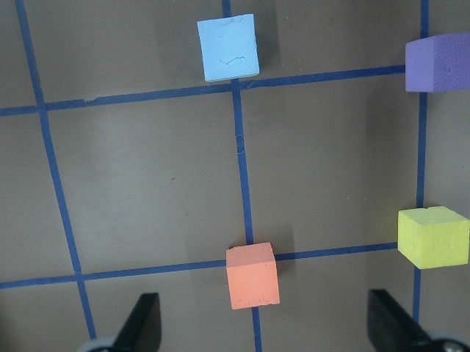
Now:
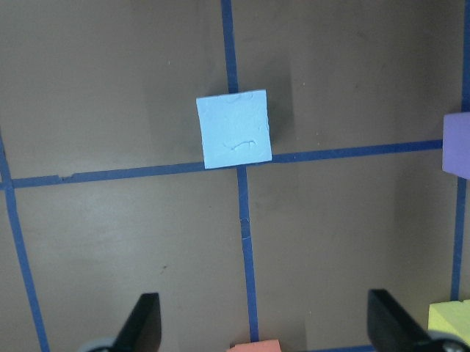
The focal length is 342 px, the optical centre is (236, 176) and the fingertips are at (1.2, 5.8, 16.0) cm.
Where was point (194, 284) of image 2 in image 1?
[198, 194]
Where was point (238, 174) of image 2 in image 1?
[233, 97]
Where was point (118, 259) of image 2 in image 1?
[134, 171]
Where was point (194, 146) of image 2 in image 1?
[196, 72]
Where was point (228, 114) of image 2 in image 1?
[223, 34]
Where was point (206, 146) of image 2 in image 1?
[206, 62]
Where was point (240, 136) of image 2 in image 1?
[233, 53]
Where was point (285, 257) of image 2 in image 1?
[274, 169]
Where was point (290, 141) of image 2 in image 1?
[276, 67]
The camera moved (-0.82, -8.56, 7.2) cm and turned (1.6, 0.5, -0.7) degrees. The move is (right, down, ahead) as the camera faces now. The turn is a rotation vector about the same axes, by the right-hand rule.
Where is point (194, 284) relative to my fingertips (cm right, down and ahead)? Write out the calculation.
In image 1: (198, 194)
Lens distortion: small
Corrected for the turn = (198, 194) rotated by (-1.6, -0.5, 0.7) degrees = (195, 203)
Disparity in y = 203 - 284 = -81 px
Pixels from centre = 203 - 176 = 27 px
Depth = (focal length * move down - pixels from centre * move ahead) / disparity = (342 * (-8.56) - 27 * 7.2) / (-81) = (-2927.52 - 194.4) / (-81) = -3121.92 / (-81) = 38.5 cm
Right of the camera ≈ -4.8 cm
Down from the camera ≈ 12.3 cm
Offset = (right, down, depth) - fingertips = (-4.8, 12.3, 38.5) - (1.2, 5.8, 16.0) = (-6.0, 6.5, 22.5) cm
Between the fingers? no
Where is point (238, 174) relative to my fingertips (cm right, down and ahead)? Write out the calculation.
In image 1: (233, 97)
Lens distortion: small
Corrected for the turn = (233, 97) rotated by (-1.6, -0.5, 0.7) degrees = (231, 107)
Disparity in y = 107 - 174 = -67 px
Pixels from centre = 107 - 176 = -69 px
Depth = (focal length * move down - pixels from centre * move ahead) / disparity = (342 * (-8.56) - (-69) * 7.2) / (-67) = (-2927.52 - (-496.8)) / (-67) = -2430.72 / (-67) = 36.3 cm
Right of the camera = (x - centre x) * depth / focal length = (238 - 236) * 36.3 / 342 = 0.2 cm
Down from the camera = (y - centre y) * depth / focal length = (174 - 176) * 36.3 / 342 = -0.2 cm
Offset = (right, down, depth) - fingertips = (0.2, -0.2, 36.3) - (1.2, 5.8, 16.0) = (-1.0, -6.0, 20.3) cm
Between the fingers? no
